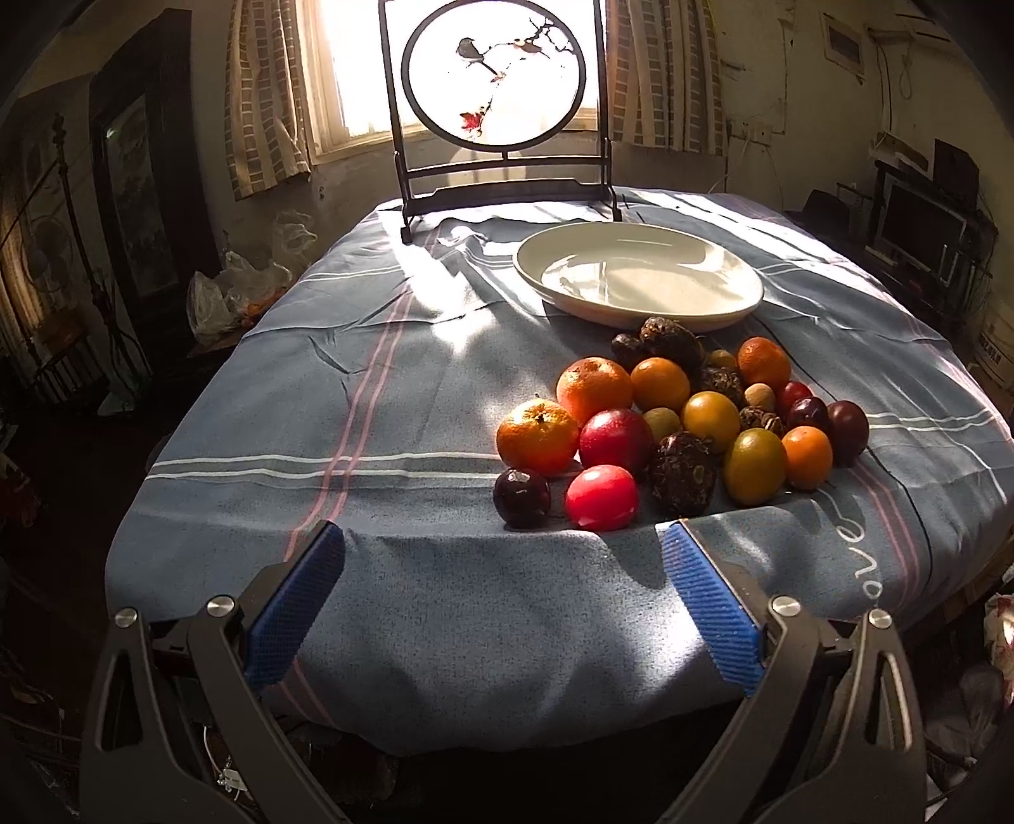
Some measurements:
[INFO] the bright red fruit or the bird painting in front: The bright red fruit.
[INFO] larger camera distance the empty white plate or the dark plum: The empty white plate.
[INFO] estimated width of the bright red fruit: 3.4 cm.
